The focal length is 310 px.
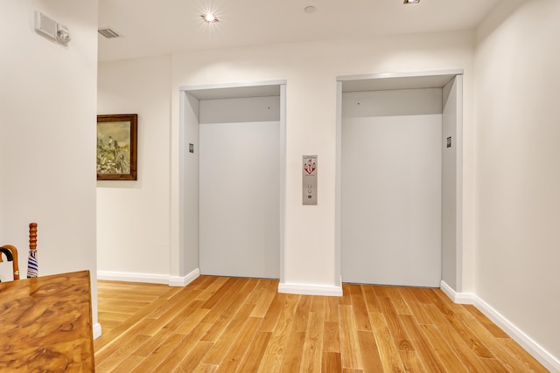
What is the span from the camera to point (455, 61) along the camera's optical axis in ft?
10.3

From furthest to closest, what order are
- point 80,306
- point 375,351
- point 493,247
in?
point 493,247 > point 375,351 > point 80,306

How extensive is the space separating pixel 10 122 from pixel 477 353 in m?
3.35

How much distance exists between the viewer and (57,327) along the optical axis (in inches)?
36.9

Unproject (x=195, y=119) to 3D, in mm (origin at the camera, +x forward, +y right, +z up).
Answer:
(3912, -1068, 852)

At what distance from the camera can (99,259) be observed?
3963 mm

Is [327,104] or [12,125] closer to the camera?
[12,125]

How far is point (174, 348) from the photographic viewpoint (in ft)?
7.38

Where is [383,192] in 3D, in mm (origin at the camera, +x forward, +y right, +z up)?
(3598, 1206, -71)

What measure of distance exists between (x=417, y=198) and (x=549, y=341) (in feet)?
5.80

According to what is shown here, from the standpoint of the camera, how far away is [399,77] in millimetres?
3215

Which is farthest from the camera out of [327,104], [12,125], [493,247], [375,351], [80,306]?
[327,104]

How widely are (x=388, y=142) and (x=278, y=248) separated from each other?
1818 millimetres

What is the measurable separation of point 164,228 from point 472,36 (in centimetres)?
396

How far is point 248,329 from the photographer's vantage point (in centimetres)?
254

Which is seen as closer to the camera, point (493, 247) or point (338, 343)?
point (338, 343)

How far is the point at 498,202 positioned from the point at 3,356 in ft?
10.5

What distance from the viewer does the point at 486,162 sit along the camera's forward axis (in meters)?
2.88

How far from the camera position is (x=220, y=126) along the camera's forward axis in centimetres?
394

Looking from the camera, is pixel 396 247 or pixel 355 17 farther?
pixel 396 247

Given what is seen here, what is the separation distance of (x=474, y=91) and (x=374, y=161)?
1.19 metres

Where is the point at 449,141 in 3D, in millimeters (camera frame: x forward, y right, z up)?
(3299, 1806, 476)

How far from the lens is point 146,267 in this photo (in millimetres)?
3838
